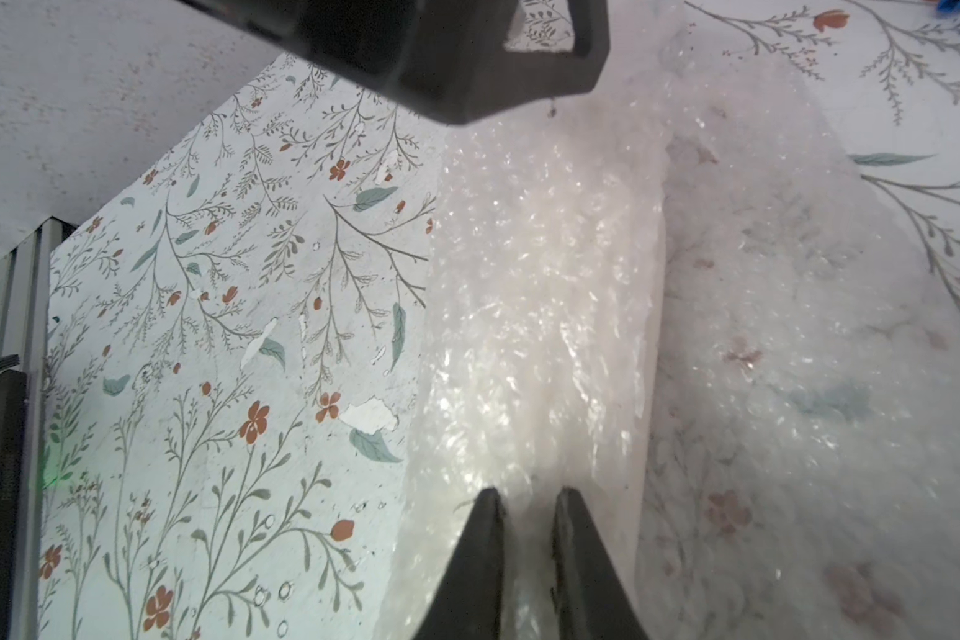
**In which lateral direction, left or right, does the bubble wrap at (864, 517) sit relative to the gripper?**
right

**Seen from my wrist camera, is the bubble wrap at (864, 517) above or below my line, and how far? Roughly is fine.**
down: 1 in

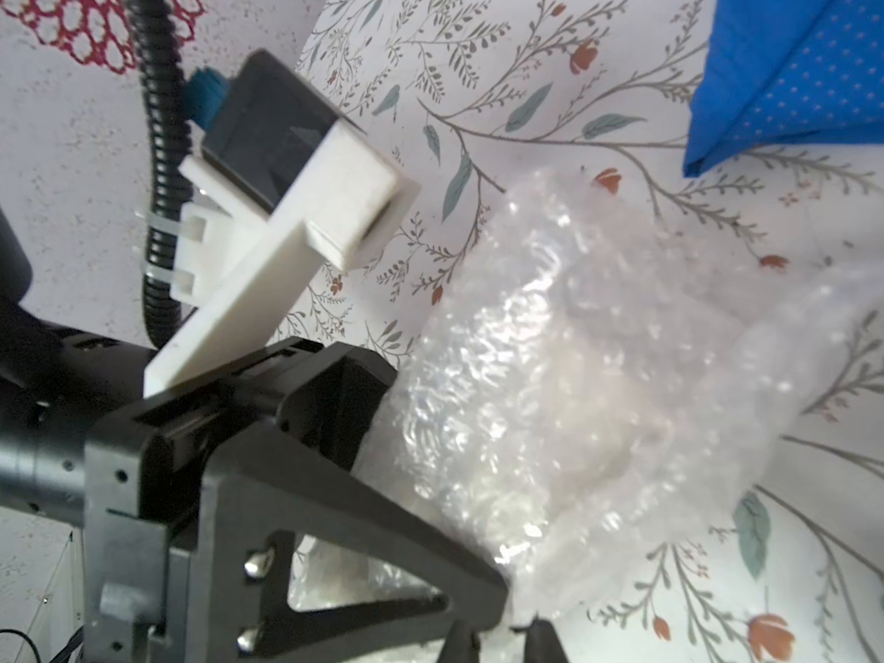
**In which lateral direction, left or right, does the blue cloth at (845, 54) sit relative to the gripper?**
right

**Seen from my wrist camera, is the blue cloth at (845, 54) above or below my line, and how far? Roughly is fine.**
up: 4 in

